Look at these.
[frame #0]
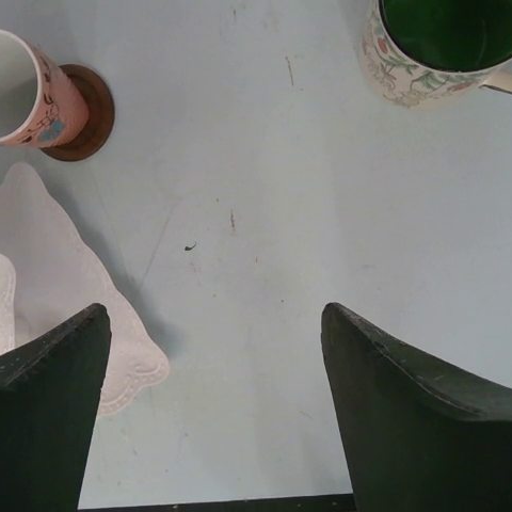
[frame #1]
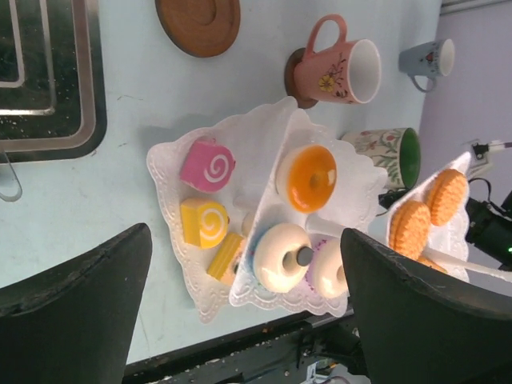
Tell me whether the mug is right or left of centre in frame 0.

left

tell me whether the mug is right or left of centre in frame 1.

right

